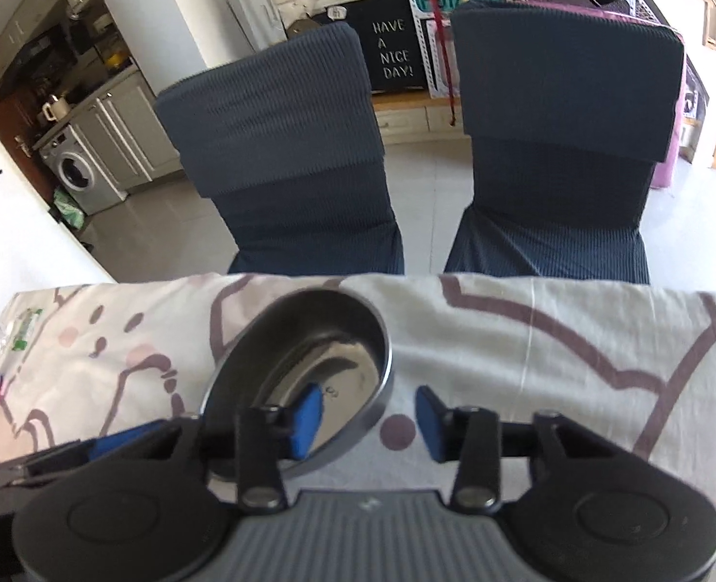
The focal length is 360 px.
The distance between the lens and pixel (139, 501) is 0.047 metres.
The estimated depth of pixel (116, 314) from the camera is 0.324 metres.
The image puts pixel (138, 327) at a depth of 0.299 metres.
In the real scene, pixel (157, 215) and pixel (116, 314) are separated by 2.112 metres, point to point.
Measured from the camera, pixel (321, 212) is 0.728 metres away.
